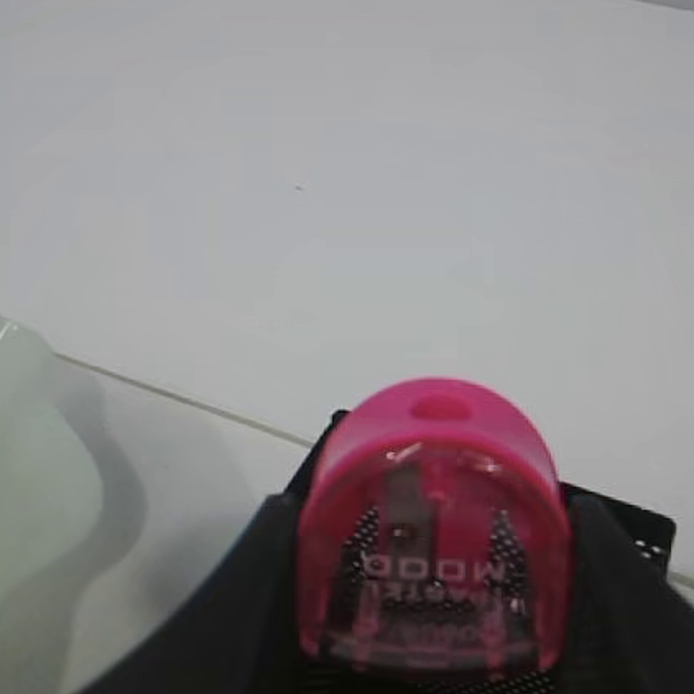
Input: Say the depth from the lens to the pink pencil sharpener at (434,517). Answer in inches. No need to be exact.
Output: 4
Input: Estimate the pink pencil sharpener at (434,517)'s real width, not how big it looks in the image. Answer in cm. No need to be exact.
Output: 3
